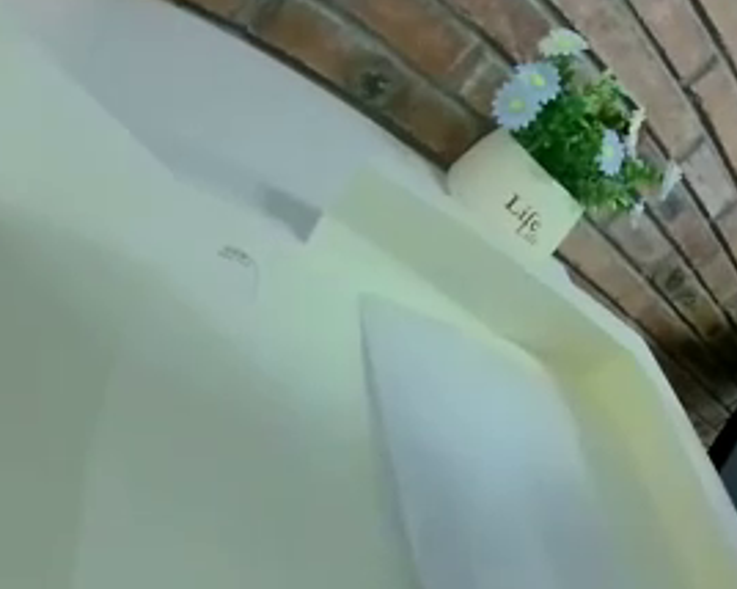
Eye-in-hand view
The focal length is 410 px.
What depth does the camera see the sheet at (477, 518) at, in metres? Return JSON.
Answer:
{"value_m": 0.133}
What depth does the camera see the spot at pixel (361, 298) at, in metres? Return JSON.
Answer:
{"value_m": 0.196}
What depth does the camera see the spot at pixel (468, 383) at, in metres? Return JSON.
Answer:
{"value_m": 0.189}
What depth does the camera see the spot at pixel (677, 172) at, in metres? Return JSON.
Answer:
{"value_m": 0.314}
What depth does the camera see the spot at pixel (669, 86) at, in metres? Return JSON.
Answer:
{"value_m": 0.352}
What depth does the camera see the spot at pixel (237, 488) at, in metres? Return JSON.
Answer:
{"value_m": 0.107}
